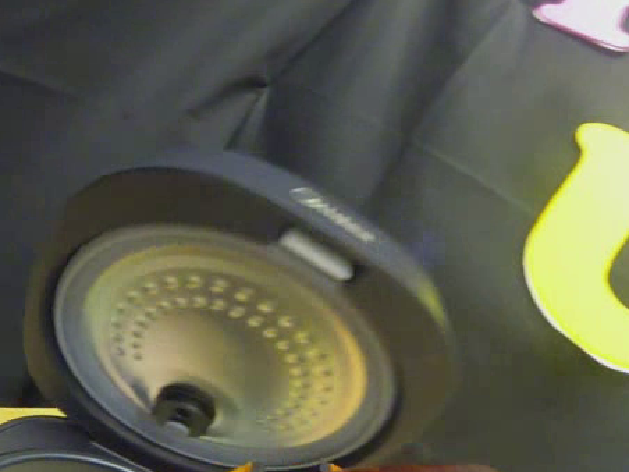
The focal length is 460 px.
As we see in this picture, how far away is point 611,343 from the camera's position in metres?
0.513

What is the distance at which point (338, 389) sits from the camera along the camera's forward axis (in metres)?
0.250

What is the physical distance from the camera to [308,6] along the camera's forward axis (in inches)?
31.89

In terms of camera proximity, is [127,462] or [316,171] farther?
[316,171]

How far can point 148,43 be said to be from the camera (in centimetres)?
67.6

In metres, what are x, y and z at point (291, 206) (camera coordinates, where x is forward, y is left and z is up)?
(0.191, 0.010, 0.014)

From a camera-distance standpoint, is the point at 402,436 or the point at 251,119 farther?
the point at 251,119

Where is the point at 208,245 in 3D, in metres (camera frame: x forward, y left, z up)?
(0.217, 0.052, -0.005)

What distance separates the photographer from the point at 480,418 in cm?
57.7

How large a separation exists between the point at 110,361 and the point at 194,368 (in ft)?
0.198

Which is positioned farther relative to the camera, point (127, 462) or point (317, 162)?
point (317, 162)

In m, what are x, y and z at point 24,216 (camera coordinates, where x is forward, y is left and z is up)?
(0.680, 0.514, 0.055)

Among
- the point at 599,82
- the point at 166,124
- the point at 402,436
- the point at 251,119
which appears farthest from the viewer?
the point at 251,119

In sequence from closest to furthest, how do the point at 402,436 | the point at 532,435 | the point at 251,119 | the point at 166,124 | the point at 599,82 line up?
1. the point at 402,436
2. the point at 532,435
3. the point at 599,82
4. the point at 166,124
5. the point at 251,119

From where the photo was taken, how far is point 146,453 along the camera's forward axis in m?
0.272

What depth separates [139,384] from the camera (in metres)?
0.273

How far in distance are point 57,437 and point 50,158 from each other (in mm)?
584

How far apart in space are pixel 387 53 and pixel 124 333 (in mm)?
743

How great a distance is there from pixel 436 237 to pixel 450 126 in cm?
21.8

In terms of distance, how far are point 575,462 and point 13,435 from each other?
68.7 centimetres

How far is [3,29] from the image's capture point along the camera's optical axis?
0.507 m

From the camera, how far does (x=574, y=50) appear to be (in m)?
0.630

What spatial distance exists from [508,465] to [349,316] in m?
0.532
